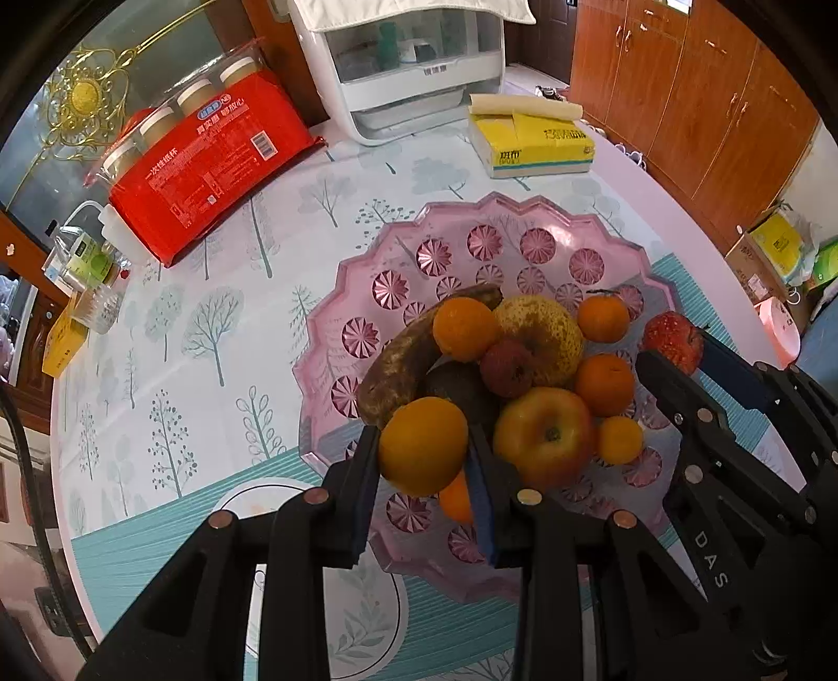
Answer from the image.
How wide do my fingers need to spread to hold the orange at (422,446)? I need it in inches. About 1.2in across.
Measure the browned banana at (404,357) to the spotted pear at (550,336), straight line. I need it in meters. Somewhere around 0.092m.
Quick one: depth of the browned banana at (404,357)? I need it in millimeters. Close to 197mm.
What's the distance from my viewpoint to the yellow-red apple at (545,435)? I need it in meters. The camera is 0.170m from the yellow-red apple at (545,435).
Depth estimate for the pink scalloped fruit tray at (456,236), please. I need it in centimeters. The depth is 23.7cm.
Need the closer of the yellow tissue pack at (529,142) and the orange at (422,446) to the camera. Closer: the orange
